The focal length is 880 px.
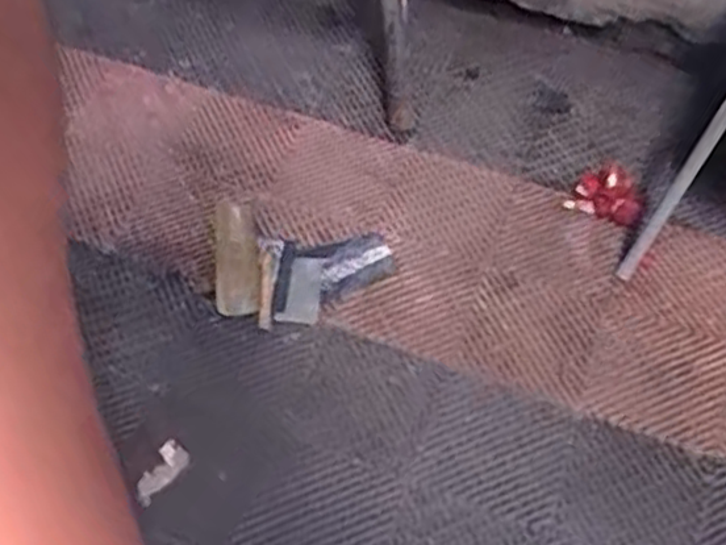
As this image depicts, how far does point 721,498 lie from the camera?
1260 millimetres

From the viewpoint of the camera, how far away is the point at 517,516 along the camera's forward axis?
1259 millimetres

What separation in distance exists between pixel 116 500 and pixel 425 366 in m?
1.181

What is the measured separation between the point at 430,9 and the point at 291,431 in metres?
0.853

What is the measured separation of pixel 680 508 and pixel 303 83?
0.926m

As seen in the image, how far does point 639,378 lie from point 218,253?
2.234ft

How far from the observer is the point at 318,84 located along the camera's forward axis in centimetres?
158.6

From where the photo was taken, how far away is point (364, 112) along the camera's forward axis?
1550 millimetres

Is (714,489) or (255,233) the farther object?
(255,233)

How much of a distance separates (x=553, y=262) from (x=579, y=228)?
78 millimetres

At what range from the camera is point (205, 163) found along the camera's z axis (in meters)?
1.494

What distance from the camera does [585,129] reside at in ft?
4.947

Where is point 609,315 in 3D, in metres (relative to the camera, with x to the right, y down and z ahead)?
(0.394, 0.068, 1.436)

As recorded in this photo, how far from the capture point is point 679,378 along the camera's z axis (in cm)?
136.3

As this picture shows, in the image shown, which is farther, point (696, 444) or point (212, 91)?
point (212, 91)

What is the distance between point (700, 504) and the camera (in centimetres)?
126.3

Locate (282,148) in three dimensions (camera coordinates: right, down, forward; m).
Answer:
(-0.141, -0.216, 1.529)

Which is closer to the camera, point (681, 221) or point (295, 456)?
point (295, 456)

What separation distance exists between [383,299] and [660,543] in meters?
0.529

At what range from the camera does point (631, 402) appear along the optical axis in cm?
133.8

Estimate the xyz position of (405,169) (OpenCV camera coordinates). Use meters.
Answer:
(0.073, -0.176, 1.514)

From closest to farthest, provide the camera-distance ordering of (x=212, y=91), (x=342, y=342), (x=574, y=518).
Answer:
(x=574, y=518) → (x=342, y=342) → (x=212, y=91)

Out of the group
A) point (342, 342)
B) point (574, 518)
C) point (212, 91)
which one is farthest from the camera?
point (212, 91)
